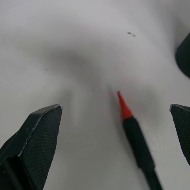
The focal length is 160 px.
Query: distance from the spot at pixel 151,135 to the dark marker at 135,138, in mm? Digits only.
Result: 17
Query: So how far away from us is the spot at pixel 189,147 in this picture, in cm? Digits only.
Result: 7.8
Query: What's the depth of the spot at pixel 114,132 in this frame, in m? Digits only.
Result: 0.137
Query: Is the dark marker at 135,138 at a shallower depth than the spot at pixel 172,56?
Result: Yes
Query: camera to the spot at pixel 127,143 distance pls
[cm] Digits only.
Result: 13.3
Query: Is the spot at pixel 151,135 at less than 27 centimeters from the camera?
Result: Yes
